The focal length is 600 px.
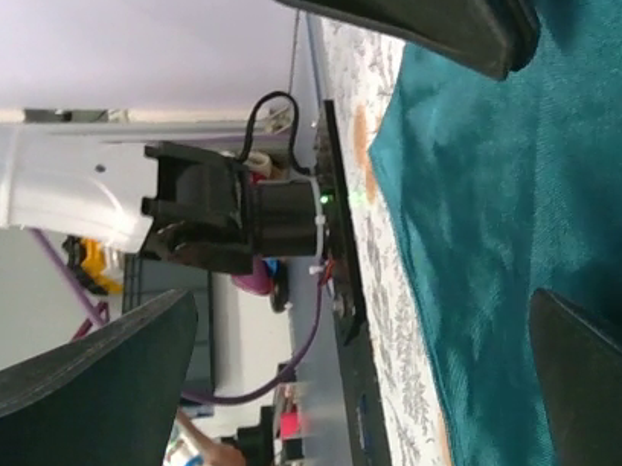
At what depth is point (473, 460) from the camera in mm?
215

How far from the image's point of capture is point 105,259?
262.2cm

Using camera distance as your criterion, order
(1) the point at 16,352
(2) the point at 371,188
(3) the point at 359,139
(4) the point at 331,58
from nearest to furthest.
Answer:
(2) the point at 371,188 < (3) the point at 359,139 < (4) the point at 331,58 < (1) the point at 16,352

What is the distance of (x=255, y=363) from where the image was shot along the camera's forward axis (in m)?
2.411

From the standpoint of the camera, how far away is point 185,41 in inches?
28.22

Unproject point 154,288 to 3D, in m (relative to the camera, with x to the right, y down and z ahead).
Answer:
(-0.639, 0.229, 2.543)

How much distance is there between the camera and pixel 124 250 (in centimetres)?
43.0

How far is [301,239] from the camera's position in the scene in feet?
1.519

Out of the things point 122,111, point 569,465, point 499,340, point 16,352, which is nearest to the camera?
point 569,465

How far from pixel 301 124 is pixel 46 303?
2168 millimetres

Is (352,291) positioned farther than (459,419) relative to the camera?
Yes

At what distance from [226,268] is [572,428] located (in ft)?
1.198

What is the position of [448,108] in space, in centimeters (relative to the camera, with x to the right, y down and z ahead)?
(5.2, -4.7, 22.0)

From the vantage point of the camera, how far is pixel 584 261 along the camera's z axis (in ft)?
0.461

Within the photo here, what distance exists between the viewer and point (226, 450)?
3.645 feet

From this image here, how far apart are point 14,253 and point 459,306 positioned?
2.738m

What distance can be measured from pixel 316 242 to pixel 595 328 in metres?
0.363

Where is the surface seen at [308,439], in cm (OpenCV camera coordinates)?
(-0.2, 25.8, 75.6)

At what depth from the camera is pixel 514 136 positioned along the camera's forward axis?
0.174 meters

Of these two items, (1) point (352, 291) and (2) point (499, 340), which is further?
(1) point (352, 291)

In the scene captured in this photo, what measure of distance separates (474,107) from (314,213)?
0.878 ft

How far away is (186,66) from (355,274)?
1.474 feet

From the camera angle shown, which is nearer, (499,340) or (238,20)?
(499,340)
